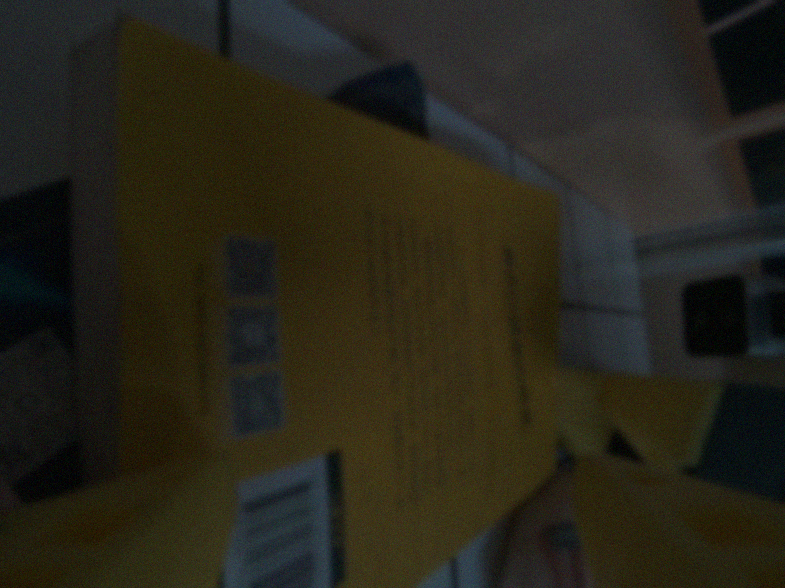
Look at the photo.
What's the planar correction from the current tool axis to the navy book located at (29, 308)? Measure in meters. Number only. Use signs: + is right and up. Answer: [-0.070, 0.030]
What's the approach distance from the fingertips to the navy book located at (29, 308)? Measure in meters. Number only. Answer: 0.012
